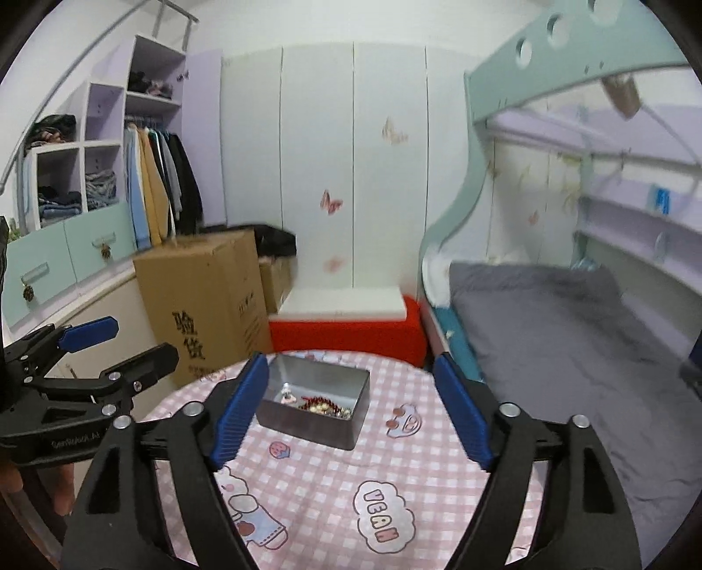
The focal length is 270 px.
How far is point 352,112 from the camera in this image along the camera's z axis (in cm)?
119.6

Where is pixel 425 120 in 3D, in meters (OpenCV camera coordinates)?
(0.395, -0.860, 1.186)

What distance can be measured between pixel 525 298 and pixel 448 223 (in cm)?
58.3

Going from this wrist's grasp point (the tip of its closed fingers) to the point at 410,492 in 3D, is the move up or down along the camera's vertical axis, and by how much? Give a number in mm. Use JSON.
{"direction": "down", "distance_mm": 195}

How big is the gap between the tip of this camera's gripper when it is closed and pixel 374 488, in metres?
0.226

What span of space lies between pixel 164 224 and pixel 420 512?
1.337 m

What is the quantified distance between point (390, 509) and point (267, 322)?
1.100 m

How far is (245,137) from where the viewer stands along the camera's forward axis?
1.259 meters

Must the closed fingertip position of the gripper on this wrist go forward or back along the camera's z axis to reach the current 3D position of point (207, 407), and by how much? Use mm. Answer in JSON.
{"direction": "back", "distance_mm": 53}

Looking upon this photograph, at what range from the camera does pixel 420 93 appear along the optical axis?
112.8cm

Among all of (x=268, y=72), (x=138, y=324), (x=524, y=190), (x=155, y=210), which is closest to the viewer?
(x=138, y=324)

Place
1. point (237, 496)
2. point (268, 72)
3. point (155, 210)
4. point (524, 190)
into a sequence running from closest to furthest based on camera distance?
point (237, 496) < point (155, 210) < point (268, 72) < point (524, 190)

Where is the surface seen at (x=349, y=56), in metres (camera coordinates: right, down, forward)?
(-0.002, -1.219, 1.064)

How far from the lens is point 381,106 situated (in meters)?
1.175

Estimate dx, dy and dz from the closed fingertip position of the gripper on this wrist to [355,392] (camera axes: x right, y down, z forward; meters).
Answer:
(0.007, 0.118, 0.245)

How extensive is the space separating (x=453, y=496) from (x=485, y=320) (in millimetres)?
820

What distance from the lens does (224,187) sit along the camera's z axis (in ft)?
4.492

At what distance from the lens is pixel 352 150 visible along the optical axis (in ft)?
4.193

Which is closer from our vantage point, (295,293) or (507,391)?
(507,391)

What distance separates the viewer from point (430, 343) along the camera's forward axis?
51.05 inches

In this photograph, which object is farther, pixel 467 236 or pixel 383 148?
pixel 467 236

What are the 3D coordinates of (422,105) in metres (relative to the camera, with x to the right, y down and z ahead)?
(0.380, -0.942, 1.153)

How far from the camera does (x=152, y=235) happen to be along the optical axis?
95.7 cm

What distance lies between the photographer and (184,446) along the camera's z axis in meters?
0.056

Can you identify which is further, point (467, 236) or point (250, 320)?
point (467, 236)

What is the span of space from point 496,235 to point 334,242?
0.936 metres

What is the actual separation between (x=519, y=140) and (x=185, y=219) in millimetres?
1875
